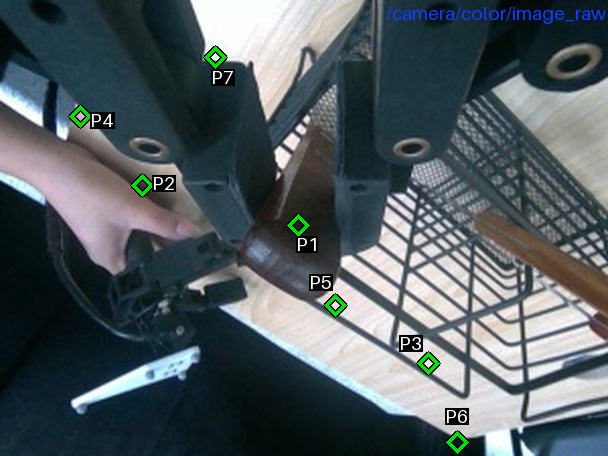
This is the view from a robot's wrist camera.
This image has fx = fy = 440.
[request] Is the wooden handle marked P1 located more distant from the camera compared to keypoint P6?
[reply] No.
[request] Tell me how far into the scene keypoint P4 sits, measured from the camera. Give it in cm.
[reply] 36.8 centimetres.
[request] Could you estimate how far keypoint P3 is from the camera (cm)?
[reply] 48.7 centimetres.
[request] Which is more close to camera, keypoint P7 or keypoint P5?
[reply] Keypoint P7.
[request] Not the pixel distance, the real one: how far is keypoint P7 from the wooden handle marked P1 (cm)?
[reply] 23.9 centimetres.
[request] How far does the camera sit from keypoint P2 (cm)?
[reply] 40.4 centimetres.
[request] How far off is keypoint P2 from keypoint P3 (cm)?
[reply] 35.2 centimetres.
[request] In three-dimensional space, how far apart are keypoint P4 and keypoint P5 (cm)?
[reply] 28.6 centimetres.
